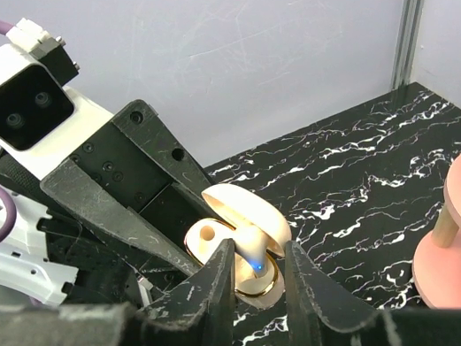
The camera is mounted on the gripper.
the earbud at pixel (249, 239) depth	14.4cm
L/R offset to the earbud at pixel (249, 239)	left 0.4cm
